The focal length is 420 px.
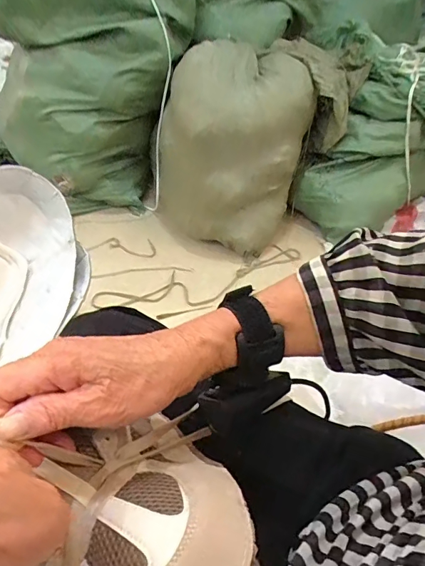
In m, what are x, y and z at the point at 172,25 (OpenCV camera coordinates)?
(-0.111, -0.725, 1.172)

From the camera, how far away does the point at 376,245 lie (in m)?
0.306

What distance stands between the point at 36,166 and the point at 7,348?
106.3 centimetres

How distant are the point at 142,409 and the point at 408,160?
1.080 m

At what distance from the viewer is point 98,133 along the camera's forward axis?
3.925 feet

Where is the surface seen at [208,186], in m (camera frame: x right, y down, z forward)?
(-0.010, -0.241, 1.041)

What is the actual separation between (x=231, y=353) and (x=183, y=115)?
2.989 feet

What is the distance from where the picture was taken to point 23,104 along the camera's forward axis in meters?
1.224

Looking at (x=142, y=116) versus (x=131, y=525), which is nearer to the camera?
(x=131, y=525)

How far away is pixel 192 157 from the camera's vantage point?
3.292ft

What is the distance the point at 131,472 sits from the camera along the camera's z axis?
0.851ft

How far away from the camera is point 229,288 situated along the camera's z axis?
1.113 m

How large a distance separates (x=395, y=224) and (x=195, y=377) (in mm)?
1067

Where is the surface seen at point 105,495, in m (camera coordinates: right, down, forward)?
(-0.062, 0.124, 0.244)

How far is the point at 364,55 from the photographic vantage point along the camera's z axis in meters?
1.051

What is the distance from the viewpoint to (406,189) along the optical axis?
3.610ft

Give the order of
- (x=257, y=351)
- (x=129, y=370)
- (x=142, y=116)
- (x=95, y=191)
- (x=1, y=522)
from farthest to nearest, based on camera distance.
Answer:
(x=95, y=191) → (x=142, y=116) → (x=257, y=351) → (x=129, y=370) → (x=1, y=522)

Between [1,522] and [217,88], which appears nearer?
[1,522]

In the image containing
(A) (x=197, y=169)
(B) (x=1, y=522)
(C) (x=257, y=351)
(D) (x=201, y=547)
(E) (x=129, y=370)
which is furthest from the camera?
(A) (x=197, y=169)

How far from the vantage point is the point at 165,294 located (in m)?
1.086

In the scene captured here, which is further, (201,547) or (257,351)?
(257,351)

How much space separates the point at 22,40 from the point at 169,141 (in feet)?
1.539

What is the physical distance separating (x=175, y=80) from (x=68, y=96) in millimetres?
295
